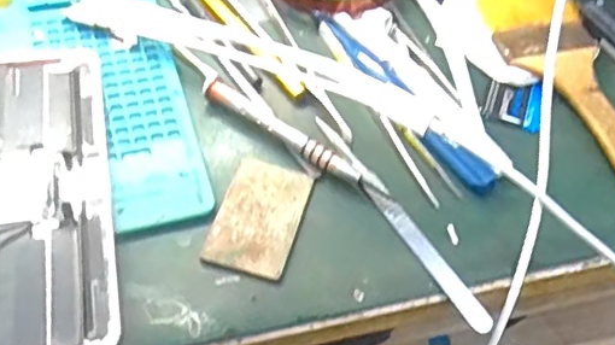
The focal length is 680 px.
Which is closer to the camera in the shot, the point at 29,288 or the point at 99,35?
the point at 29,288

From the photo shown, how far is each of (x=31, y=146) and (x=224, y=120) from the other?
9.1 cm

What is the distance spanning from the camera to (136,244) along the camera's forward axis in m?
0.300

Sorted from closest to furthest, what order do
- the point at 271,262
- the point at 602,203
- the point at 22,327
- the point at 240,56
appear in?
the point at 22,327 < the point at 271,262 < the point at 602,203 < the point at 240,56

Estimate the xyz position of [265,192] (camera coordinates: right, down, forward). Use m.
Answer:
(-0.019, 0.009, 0.320)

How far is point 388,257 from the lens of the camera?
30.6 centimetres

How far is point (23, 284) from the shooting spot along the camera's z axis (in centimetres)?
27.8

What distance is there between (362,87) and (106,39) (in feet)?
0.459

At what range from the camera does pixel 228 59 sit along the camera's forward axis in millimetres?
373

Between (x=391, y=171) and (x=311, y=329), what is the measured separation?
92 millimetres

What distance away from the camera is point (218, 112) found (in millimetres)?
349

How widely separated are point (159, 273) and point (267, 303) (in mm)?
48

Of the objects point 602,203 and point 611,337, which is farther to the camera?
point 611,337

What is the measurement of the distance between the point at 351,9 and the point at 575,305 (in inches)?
9.99

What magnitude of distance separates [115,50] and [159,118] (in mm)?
52

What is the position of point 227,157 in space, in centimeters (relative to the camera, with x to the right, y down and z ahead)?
(-3.9, -0.7, 33.1)

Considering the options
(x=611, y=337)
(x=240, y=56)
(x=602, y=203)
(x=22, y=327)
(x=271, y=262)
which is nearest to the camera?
(x=22, y=327)

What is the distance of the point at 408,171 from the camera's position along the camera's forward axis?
1.102ft

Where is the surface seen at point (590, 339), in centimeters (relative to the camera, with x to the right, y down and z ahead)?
(19.3, 11.4, 45.7)

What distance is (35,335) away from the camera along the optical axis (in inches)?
10.36

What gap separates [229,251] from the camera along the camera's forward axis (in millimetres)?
299

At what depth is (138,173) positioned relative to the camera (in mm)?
322

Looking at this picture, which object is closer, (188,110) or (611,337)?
(188,110)
